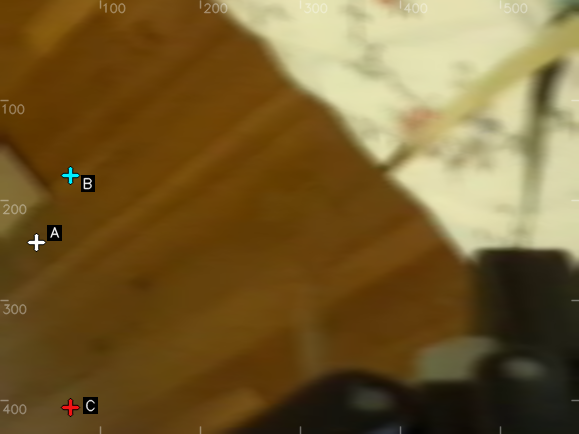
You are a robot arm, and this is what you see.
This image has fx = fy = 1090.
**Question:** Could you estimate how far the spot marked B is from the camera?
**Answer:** Around 1.93 m

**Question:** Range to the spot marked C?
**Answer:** Around 2.31 m

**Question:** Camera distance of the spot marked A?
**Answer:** Around 2.07 m

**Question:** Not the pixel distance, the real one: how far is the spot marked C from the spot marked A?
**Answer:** Around 0.42 m

